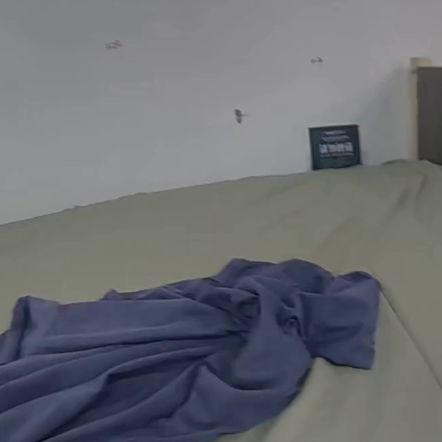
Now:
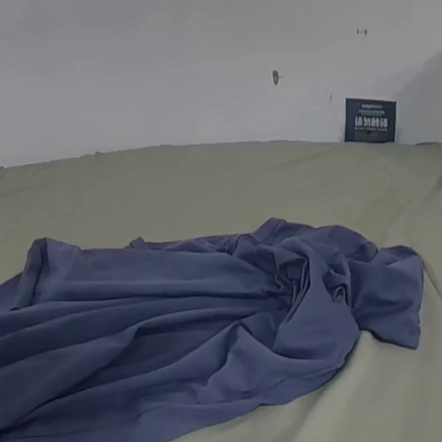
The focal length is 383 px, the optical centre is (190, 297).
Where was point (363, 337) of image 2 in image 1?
[316, 363]
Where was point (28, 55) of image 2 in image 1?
[3, 116]
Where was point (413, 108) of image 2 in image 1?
[375, 128]
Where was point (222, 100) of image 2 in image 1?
[190, 144]
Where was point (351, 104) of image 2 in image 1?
[314, 132]
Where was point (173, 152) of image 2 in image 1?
[147, 199]
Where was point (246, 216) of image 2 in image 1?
[211, 258]
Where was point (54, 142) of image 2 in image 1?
[35, 198]
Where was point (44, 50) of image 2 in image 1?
[18, 111]
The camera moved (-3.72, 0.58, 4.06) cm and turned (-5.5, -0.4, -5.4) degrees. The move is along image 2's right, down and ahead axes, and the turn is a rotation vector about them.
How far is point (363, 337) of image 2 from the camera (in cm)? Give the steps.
Match in image 1: (316, 363)
Lens distortion: too large to triangulate
Depth ~ 35.0 cm
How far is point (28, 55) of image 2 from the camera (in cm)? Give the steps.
Match in image 1: (3, 116)
Lens distortion: too large to triangulate
Depth ~ 97.6 cm
